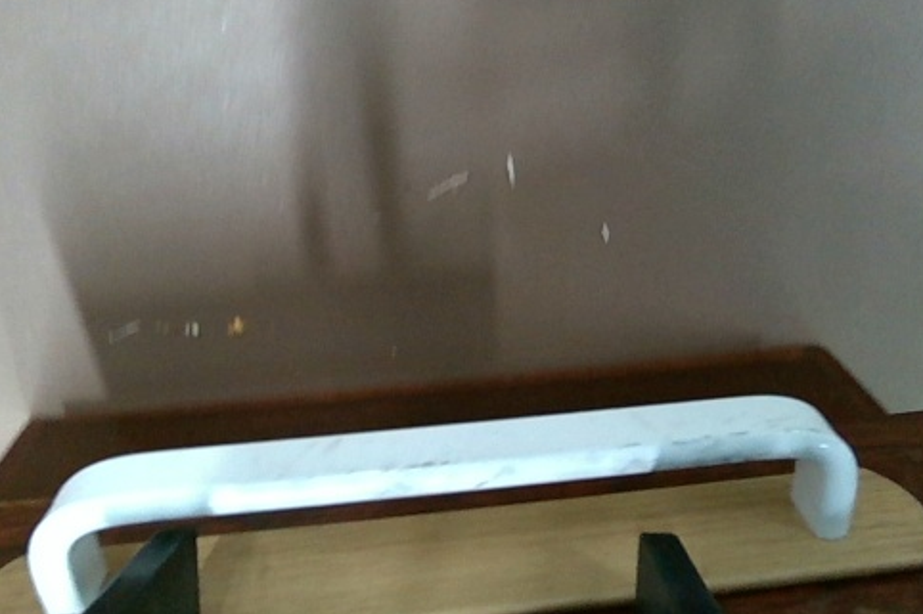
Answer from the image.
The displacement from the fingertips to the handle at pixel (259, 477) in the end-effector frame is 3.0 cm to the left, 2.3 cm up and 1.8 cm back.
